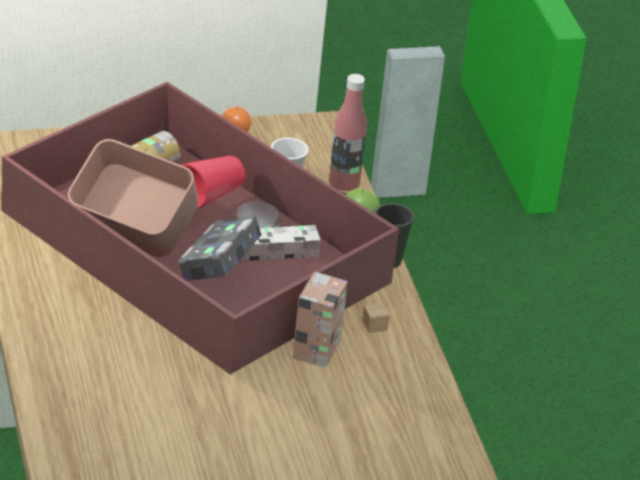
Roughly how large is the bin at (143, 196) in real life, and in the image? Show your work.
Physical size ≈ 21.1 cm
Endpoints: (85, 162), (187, 223)
Size in pixels = sqrt((187 - 85)^2 + (223 - 162)^2) = 119 px
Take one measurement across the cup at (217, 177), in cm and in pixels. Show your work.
Physical size ≈ 9.4 cm
Endpoints: (195, 185), (243, 168)
Size in pixels = sqrt((243 - 195)^2 + (185 - 168)^2) = 51 px
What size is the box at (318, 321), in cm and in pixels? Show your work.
Physical size ≈ 15.2 cm
Endpoints: (314, 364), (324, 275)
Size in pixels = sqrt((324 - 314)^2 + (364 - 275)^2) = 90 px
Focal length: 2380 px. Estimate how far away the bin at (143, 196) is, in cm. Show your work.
Distance from the camera = focal length * physical size / size in pixels = 2380 * 21.1 / 119 = 422.0 cm
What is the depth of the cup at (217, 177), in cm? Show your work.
Distance from the camera = focal length * physical size / size in pixels = 2380 * 9.4 / 51 = 438.7 cm
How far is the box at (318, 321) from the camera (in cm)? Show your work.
Distance from the camera = focal length * physical size / size in pixels = 2380 * 15.2 / 90 = 402.0 cm
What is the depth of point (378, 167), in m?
5.993
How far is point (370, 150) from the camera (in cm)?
622.5
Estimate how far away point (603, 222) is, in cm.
605.5
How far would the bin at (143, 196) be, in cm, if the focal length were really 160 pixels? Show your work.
Distance from the camera = focal length * physical size / size in pixels = 160 * 21.1 / 119 = 28.4 cm
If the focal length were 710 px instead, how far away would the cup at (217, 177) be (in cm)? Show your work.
Distance from the camera = focal length * physical size / size in pixels = 710 * 9.4 / 51 = 130.9 cm
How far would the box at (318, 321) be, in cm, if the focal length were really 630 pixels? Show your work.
Distance from the camera = focal length * physical size / size in pixels = 630 * 15.2 / 90 = 106.4 cm
